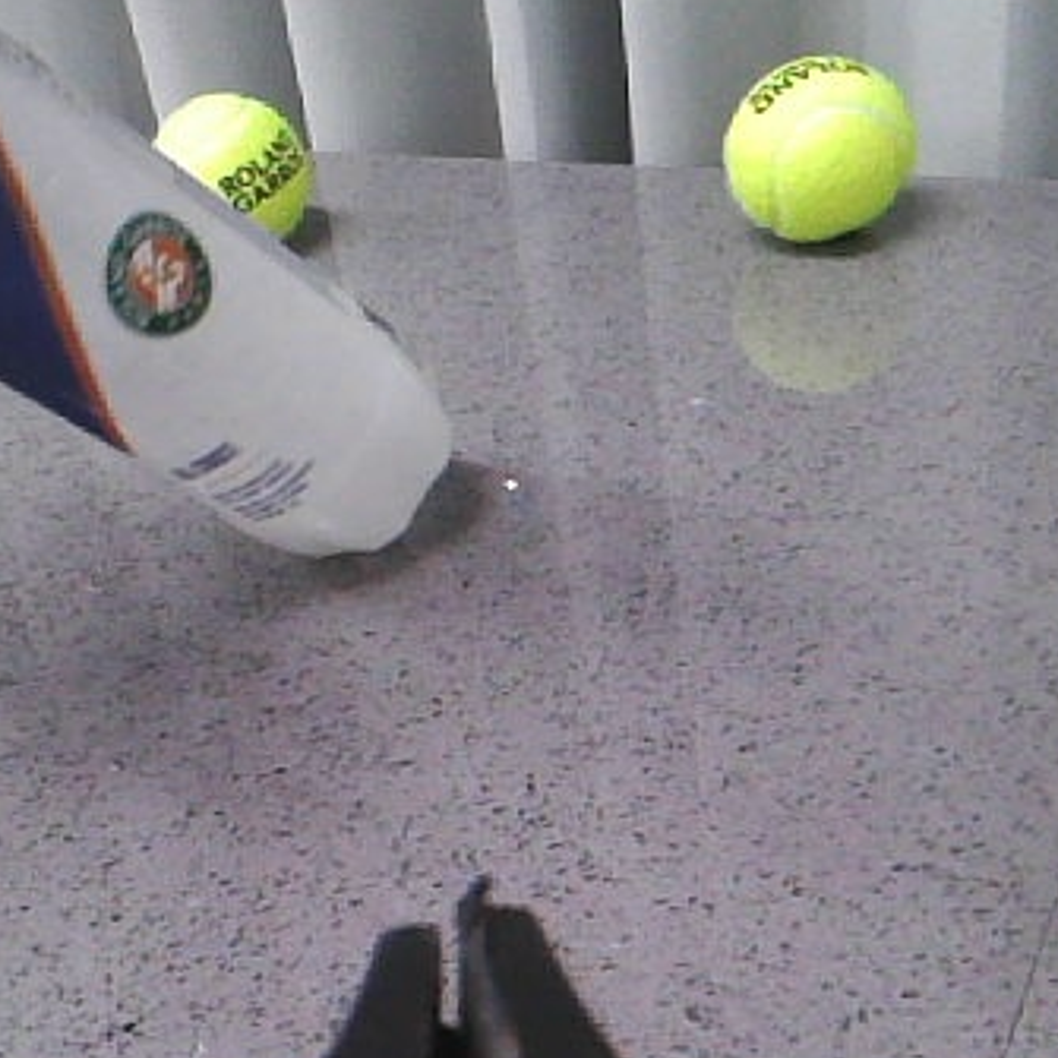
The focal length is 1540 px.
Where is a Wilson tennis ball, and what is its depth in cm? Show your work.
Pixel: (235, 140)
Edge pixels: (184, 104), (307, 197)
Size in pixels = √((307 - 184)² + (197 - 104)²) = 154 px
Real size ≈ 6.4 cm
Distance = focal length · real size / size in pixels = 1540 · 6.4 / 154 = 64.0 cm
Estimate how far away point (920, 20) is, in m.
0.601
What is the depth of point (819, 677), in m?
0.375
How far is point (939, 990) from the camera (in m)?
0.294
